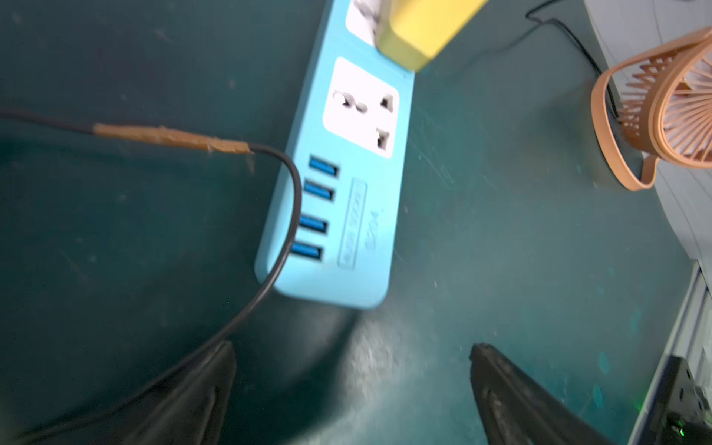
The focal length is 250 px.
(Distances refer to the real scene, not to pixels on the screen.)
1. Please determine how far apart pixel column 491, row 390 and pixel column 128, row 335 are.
My estimate is 0.13 m.
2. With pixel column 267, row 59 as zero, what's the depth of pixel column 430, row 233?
My estimate is 0.03 m.
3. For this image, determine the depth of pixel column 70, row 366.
The camera is 0.08 m from pixel column 70, row 366.
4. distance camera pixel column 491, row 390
Around 0.09 m.
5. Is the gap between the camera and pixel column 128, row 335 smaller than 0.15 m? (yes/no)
Yes.
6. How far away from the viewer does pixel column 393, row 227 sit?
Its depth is about 0.10 m.
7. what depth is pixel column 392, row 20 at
It's roughly 0.11 m from the lens.
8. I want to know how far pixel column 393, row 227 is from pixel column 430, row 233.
About 0.05 m.
